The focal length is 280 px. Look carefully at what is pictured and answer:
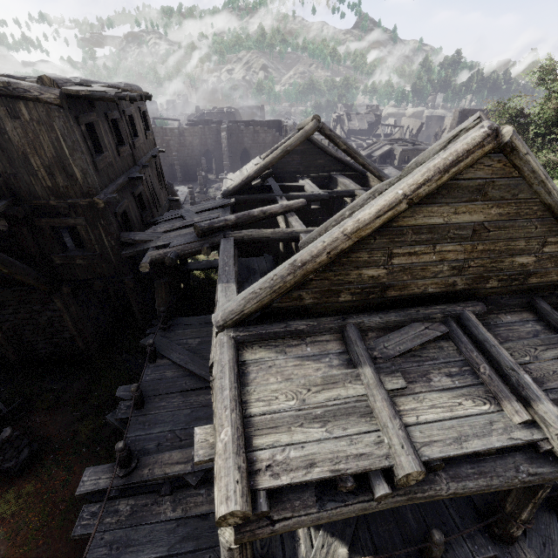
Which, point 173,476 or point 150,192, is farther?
point 150,192

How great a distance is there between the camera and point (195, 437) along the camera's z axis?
373 centimetres

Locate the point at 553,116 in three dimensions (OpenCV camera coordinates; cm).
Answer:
(1366, -810, 1390)

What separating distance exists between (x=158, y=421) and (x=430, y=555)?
5.90 metres

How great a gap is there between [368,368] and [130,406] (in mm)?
6190

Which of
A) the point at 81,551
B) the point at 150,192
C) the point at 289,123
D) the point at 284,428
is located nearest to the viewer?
the point at 284,428

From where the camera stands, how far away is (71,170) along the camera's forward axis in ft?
25.8

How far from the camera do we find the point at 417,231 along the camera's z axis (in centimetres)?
461

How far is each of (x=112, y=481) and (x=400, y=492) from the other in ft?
16.5

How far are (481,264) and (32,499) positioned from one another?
11.5 meters

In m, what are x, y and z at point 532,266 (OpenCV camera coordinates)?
(4.89, -0.24, 5.39)

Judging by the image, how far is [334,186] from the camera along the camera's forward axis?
16.5m

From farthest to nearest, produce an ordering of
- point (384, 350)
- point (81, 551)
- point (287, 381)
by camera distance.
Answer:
point (81, 551)
point (384, 350)
point (287, 381)

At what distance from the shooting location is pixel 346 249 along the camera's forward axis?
176 inches

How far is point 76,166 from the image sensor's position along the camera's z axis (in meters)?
7.82

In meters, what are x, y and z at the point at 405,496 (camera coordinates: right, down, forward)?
(1.66, 2.85, 3.65)

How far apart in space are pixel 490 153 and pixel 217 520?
598cm

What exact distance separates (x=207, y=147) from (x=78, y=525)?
41.1m

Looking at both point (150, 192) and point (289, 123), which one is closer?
point (150, 192)

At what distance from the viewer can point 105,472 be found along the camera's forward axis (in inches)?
229

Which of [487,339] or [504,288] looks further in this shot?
[504,288]

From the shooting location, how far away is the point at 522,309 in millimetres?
5652

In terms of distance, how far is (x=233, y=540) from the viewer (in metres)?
3.54
